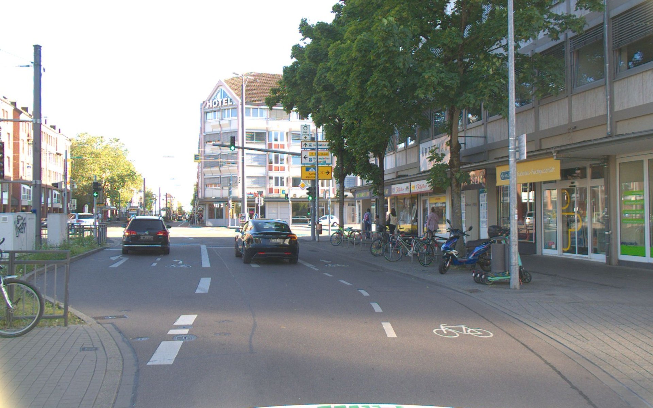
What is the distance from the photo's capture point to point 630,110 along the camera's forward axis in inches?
600

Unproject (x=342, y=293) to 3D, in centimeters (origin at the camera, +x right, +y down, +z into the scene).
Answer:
(21, 179, 1117)

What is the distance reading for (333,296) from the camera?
1075 cm

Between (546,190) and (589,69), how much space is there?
408 cm

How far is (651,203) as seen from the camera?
14517mm

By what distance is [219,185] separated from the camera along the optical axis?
77223 mm

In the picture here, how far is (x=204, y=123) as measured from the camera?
79.1 meters

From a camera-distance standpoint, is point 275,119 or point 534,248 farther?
point 275,119

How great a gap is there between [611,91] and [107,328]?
14795 mm

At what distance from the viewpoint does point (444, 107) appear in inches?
546

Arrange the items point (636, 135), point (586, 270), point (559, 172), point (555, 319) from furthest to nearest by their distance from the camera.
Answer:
point (559, 172)
point (586, 270)
point (636, 135)
point (555, 319)

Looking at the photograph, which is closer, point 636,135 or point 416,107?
point 636,135

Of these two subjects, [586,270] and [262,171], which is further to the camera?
[262,171]

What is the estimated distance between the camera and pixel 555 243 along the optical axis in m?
18.6

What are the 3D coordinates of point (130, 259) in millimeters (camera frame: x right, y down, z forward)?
(-7031, 1971, 19143)

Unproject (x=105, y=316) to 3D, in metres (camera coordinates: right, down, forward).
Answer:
(-3.51, 1.70, 8.52)

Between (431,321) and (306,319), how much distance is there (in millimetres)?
1826

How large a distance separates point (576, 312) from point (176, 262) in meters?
13.3

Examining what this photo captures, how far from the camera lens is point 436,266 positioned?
53.6 ft

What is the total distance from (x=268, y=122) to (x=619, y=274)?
66.7 metres

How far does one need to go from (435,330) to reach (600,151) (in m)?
10.4

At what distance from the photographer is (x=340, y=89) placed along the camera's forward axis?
19.2 m

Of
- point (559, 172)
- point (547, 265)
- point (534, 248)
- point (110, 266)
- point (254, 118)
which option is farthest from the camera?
point (254, 118)
